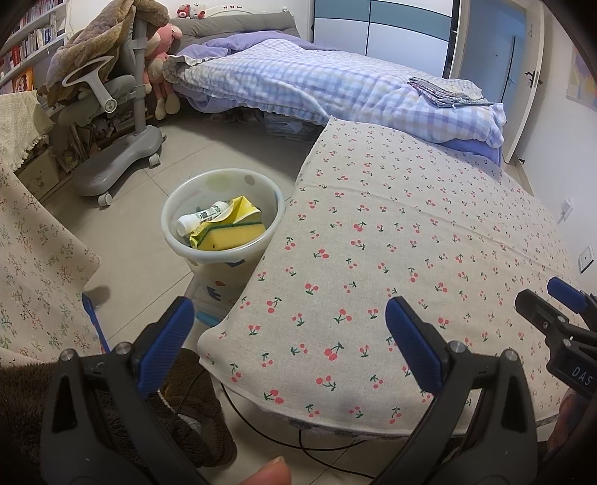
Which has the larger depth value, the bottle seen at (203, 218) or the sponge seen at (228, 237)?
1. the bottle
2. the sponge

1.

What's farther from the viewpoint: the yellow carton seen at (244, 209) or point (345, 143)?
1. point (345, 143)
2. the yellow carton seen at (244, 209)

1.

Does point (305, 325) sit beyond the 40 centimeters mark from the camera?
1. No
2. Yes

1.

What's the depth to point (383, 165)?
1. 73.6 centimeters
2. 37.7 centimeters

2.

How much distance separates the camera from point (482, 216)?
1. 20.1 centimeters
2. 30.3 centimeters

2.

